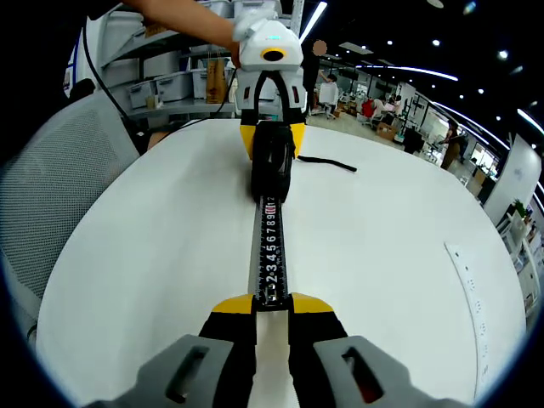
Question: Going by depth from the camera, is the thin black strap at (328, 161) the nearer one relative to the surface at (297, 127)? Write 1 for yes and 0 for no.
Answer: 0

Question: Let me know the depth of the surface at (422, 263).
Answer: around 6.5 inches

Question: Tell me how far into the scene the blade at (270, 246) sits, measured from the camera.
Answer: around 6.1 inches

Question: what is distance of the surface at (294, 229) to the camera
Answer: around 7.5 inches

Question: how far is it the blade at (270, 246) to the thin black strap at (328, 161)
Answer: around 9.1 inches

